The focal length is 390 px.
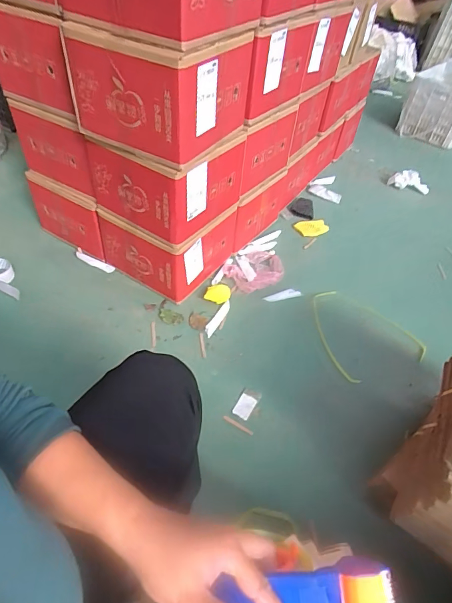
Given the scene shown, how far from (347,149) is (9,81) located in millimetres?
1481

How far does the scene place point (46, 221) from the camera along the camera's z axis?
1304 millimetres

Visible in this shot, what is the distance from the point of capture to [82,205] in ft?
3.776

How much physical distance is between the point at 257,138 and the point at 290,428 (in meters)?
0.770

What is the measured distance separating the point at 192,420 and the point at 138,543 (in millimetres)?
195

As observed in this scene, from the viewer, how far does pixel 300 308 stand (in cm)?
118.0

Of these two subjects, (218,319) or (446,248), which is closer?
(218,319)

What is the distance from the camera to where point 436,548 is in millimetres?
650

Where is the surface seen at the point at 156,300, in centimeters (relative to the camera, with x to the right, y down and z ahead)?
(-20.6, -0.2, 115.4)

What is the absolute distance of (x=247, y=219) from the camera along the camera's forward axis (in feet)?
4.098

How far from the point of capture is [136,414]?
18.40 inches

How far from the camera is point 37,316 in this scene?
1.195 metres

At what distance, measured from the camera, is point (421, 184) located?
1717 millimetres

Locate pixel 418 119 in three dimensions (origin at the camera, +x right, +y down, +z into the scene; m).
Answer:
(0.998, -0.942, 2.053)

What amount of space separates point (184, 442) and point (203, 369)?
518mm

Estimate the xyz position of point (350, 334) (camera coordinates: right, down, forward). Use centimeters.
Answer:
(36.0, 9.6, 112.4)

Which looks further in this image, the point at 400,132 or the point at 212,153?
the point at 400,132

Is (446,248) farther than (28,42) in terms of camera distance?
Yes

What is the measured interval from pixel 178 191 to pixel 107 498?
72.3 centimetres

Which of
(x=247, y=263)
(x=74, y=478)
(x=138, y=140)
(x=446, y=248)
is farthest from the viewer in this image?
(x=446, y=248)

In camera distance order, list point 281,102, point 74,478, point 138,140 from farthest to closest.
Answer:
point 281,102 → point 138,140 → point 74,478

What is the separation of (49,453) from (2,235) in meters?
1.328

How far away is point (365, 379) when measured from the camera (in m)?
1.039
